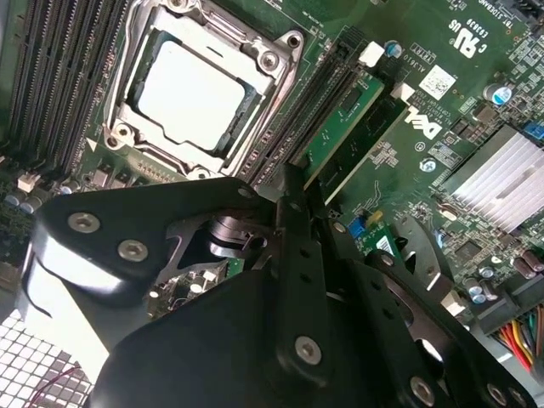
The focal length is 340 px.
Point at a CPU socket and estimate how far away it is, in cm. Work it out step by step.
Position in the image: (201, 82)
Opposite edges: (120, 64), (273, 114)
Span in pixels = √((273 - 120)² + (114 - 64)²) = 161 px
True span ≈ 7.7 cm
Distance = focal length × true span / span in pixels = 340 × 7.7 / 161 = 16.3 cm
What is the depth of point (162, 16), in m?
0.15
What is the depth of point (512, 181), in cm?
16.7
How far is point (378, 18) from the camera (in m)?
0.15
